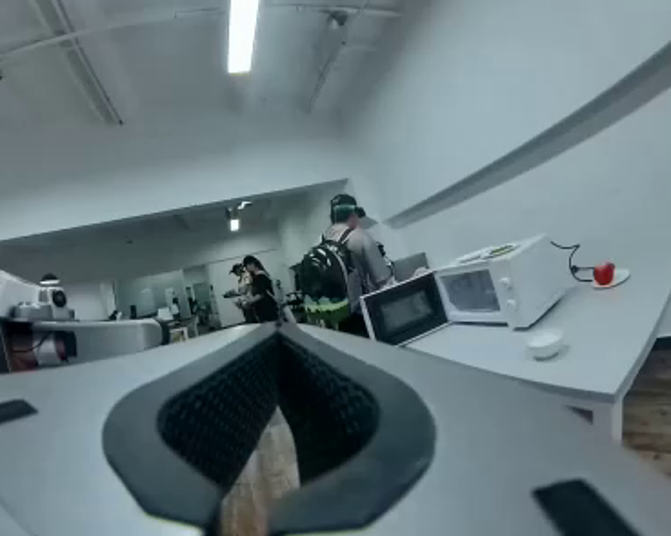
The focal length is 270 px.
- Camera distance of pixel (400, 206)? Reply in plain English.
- The z-distance from the camera to pixel (400, 206) is 118.0 in.
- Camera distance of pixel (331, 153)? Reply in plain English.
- The z-distance from the camera to pixel (331, 153) is 134.0 in.
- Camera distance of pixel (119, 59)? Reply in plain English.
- The z-distance from the camera to pixel (119, 59) is 61.1 in.
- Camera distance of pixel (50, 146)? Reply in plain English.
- The z-distance from the camera to pixel (50, 146) is 79.4 in.
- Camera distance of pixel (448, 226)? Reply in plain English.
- The z-distance from the camera to pixel (448, 226) is 104.4 in.
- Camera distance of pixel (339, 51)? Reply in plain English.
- The z-distance from the camera to pixel (339, 51) is 83.7 in.
